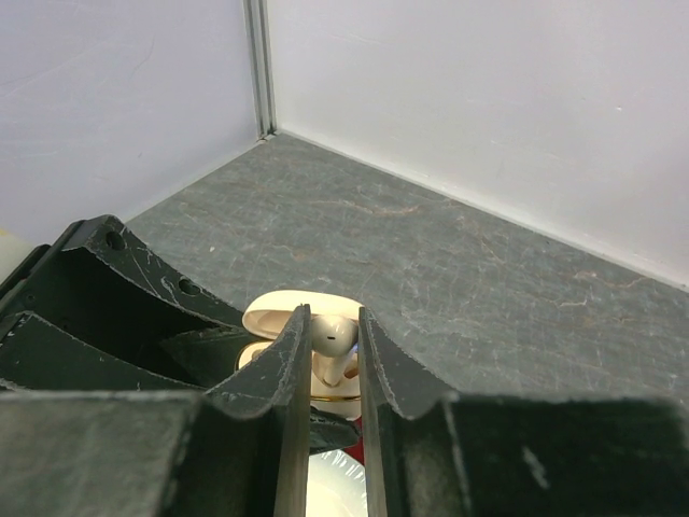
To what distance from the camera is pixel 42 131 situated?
0.564 m

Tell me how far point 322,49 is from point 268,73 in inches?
5.66

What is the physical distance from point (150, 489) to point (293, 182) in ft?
2.366

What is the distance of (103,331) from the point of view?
15.7 cm

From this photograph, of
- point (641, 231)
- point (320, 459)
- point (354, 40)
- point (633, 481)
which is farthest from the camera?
point (354, 40)

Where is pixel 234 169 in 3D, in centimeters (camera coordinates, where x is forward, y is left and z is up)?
(75.4, 19.4, 16.1)

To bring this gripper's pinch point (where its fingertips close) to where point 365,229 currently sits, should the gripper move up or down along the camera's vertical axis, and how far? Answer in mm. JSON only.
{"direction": "up", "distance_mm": 66}

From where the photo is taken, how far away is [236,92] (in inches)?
31.90

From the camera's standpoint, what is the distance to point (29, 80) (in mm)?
529

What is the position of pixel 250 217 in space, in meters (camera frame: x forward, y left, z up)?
(0.659, 0.144, 0.066)

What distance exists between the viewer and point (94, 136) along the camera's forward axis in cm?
62.4

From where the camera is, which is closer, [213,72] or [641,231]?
[641,231]

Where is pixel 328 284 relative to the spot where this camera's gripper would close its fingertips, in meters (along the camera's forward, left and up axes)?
(0.413, 0.016, -0.013)

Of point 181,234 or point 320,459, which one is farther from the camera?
point 181,234

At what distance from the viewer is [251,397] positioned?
0.244 ft

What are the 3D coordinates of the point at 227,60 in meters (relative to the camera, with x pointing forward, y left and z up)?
(0.763, 0.209, 0.362)

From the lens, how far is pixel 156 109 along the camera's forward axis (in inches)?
27.16

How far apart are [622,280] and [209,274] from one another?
573mm

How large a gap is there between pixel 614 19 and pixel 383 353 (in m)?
0.579

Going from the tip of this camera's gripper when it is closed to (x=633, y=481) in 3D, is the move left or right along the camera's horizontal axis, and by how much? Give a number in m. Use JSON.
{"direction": "right", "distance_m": 0.023}

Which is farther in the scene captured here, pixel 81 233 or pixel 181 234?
pixel 181 234

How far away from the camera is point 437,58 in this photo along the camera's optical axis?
63.0 centimetres

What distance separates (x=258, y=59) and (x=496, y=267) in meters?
0.583

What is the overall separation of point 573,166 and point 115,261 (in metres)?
0.627

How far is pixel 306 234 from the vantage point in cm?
63.5

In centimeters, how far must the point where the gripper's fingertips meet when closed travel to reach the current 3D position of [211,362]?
6.8

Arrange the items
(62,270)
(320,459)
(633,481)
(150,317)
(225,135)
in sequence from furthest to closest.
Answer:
(225,135), (320,459), (150,317), (62,270), (633,481)
